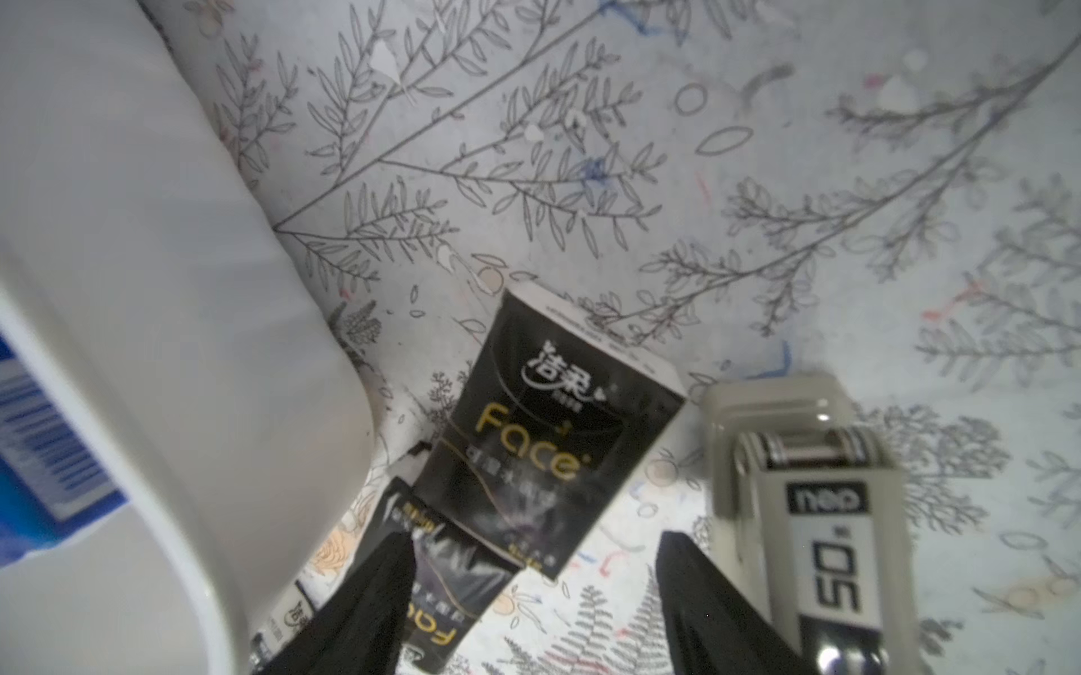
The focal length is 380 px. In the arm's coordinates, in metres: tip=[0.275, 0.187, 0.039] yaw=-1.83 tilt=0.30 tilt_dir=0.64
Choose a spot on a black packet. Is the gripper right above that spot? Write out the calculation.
Black packet: at (568, 401)
Where the gripper would land: (541, 541)
Offset right in the picture ≈ 0.006 m
Offset up in the picture ≈ 0.039 m
Picture right, in the arm's axes = (cos(yaw), sin(yaw)) = (cos(-1.83), sin(-1.83)) = (-0.256, -0.967)
Picture up, in the arm's axes = (-sin(yaw), cos(yaw)) = (0.967, -0.256)
Move = offset right * picture right + offset up * picture up = 0.006 * (-0.256, -0.967) + 0.039 * (0.967, -0.256) = (0.036, -0.016) m
Goal = tip + move = (0.275, 0.187) + (0.036, -0.016) = (0.311, 0.171) m
Length of the move = sqrt(0.036^2 + (-0.016)^2) = 0.039 m
Lined up (within 0.02 m)? 0.039 >= 0.02, so no
